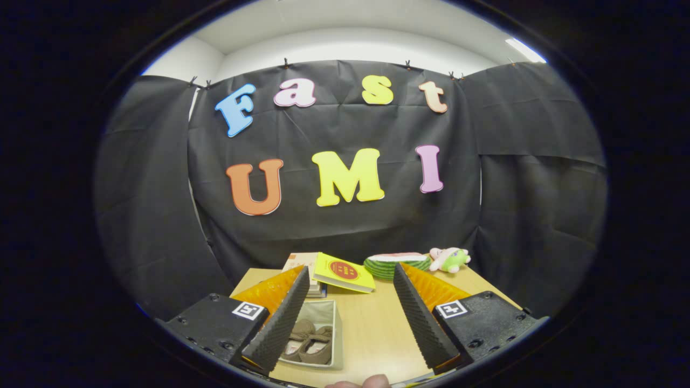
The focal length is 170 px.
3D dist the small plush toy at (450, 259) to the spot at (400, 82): 1123 millimetres
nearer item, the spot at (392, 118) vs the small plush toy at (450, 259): the small plush toy at (450, 259)
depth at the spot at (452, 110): 817 millimetres
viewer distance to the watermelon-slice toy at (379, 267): 661 millimetres
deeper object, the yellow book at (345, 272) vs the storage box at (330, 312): the yellow book
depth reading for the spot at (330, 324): 391 millimetres
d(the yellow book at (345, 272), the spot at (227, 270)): 841 millimetres
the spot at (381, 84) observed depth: 764 millimetres
